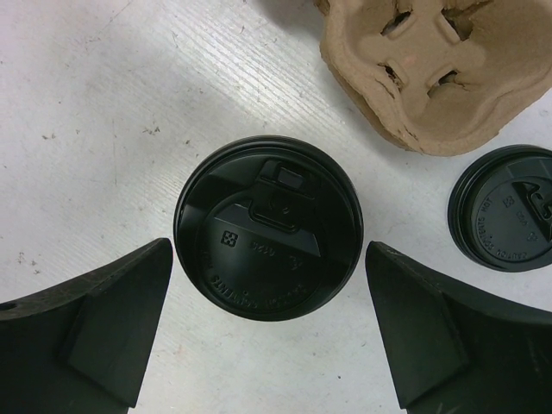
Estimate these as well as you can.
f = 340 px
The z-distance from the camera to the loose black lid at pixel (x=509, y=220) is 227 millimeters.
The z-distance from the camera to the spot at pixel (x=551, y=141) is 229 millimeters.
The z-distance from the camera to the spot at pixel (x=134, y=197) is 254 millimeters.
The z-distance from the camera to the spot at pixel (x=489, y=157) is 229 millimeters.
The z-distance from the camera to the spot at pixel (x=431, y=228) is 246 millimeters.
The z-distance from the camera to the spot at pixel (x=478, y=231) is 229 millimeters.
